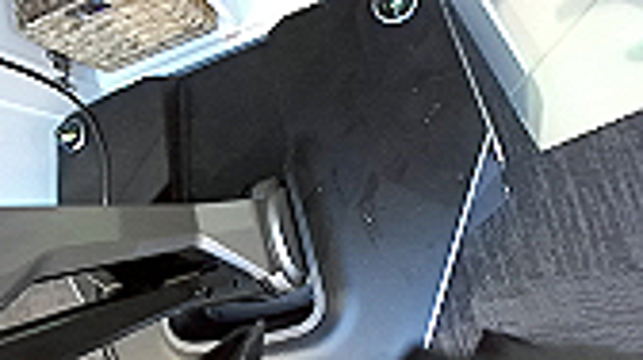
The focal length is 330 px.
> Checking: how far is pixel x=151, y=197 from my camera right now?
49.5 cm.
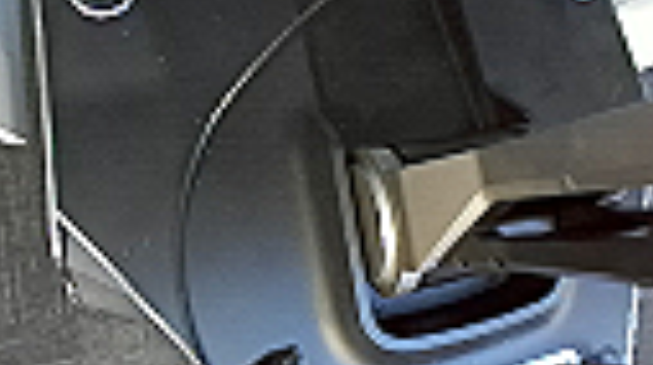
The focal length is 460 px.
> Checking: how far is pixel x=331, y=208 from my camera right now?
40.9 cm.
